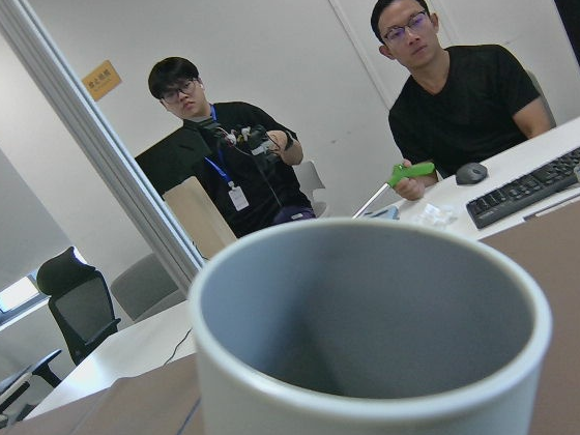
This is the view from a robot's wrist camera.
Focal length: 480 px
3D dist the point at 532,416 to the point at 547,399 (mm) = 21
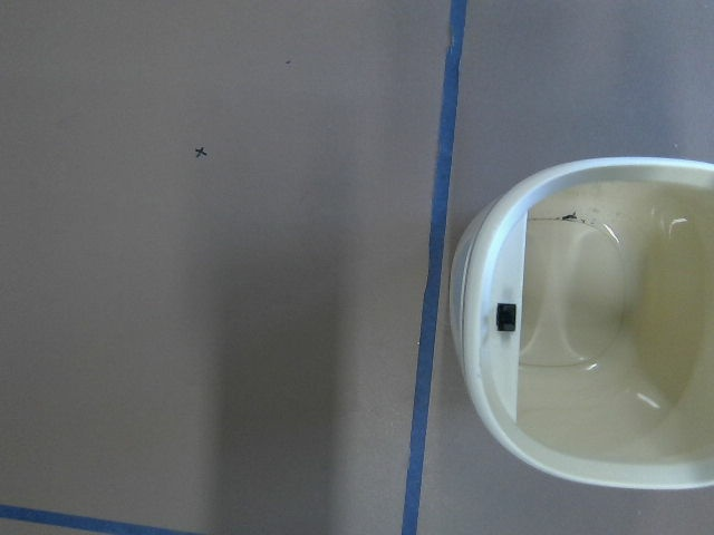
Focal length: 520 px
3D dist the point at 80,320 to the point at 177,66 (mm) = 193
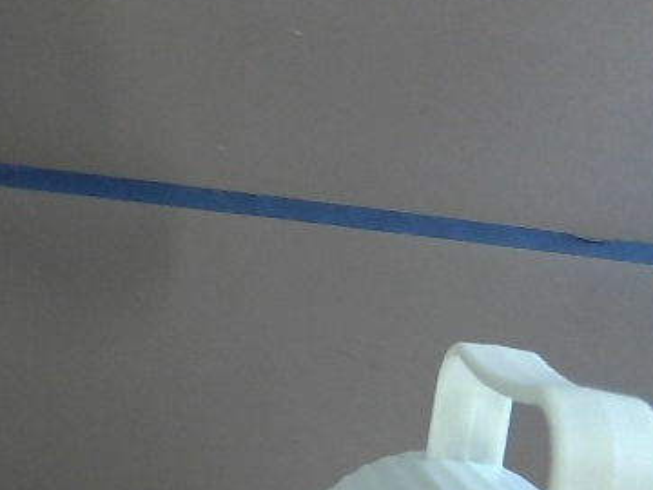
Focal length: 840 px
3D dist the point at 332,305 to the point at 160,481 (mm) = 110
